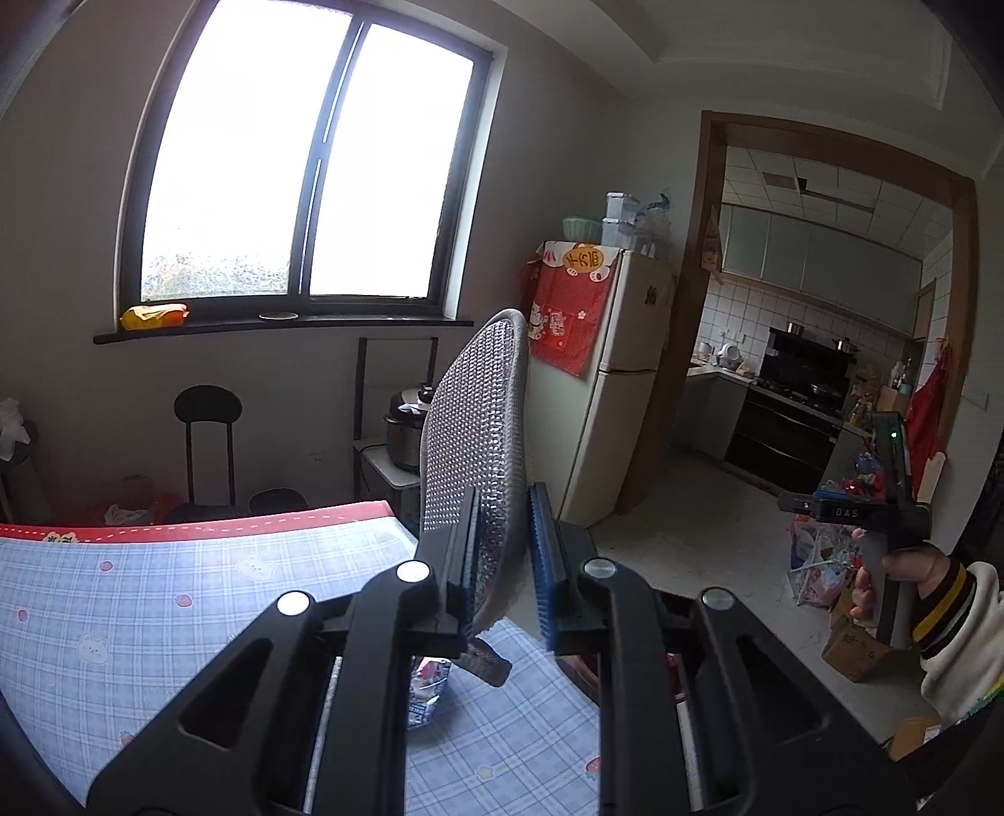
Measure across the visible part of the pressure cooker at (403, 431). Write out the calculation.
Real size ≈ 30.0 cm
Endpoints: (397, 466), (412, 388)
Size in the image = √((412 - 397)² + (466 - 388)²) = 79 px
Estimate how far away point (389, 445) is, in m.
1.40
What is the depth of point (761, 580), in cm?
160.4
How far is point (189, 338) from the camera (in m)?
0.95
